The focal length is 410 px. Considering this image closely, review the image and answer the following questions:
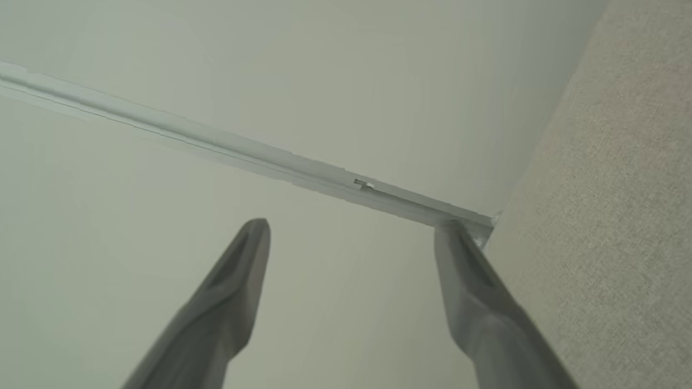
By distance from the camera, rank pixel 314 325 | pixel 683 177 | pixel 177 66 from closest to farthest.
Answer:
pixel 683 177 < pixel 177 66 < pixel 314 325

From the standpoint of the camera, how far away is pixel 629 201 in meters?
0.250

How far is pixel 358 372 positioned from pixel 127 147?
2.240 feet

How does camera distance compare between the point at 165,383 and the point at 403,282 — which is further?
the point at 403,282

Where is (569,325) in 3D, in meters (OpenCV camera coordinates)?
(0.145, 0.085, 0.264)

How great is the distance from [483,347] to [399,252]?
738mm

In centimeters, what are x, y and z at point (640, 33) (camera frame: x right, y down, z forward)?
(21.9, -12.0, 29.9)

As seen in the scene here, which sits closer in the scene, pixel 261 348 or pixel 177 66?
pixel 177 66

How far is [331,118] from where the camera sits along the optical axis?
2.299ft

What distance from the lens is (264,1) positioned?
2.077 ft

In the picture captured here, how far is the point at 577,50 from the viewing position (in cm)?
62.5

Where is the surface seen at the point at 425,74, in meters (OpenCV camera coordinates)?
(0.128, -0.195, 0.660)

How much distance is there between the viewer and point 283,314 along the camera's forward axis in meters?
0.886

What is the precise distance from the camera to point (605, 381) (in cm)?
22.1

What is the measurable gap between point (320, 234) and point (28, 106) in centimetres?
58.8

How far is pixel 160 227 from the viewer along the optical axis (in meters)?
0.820

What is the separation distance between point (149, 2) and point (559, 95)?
674mm

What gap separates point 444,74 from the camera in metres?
0.658

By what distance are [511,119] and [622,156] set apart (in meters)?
0.432

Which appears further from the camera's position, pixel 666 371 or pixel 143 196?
pixel 143 196

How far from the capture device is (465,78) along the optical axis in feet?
2.159

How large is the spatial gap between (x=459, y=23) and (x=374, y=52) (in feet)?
0.449

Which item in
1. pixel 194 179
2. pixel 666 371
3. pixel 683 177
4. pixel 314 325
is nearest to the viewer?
pixel 666 371
